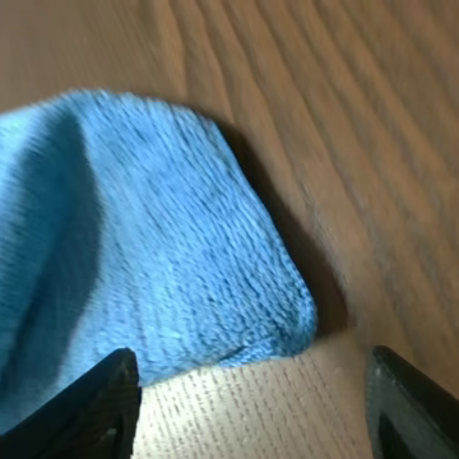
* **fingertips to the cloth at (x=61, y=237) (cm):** 13.0
